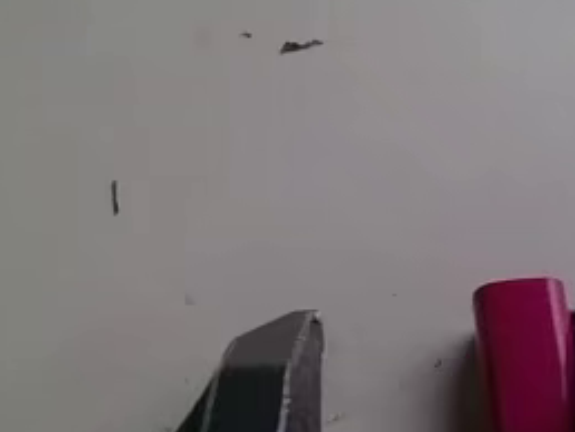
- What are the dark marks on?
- The dark marks are on the pale, flat surface.
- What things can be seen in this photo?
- A pale surface with dark marks, a shiny pink object and a gripper finger
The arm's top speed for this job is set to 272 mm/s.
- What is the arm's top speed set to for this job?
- The arm's top speed is set to 272 mm/s.
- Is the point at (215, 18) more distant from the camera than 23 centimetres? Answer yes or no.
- No
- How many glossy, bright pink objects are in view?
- One
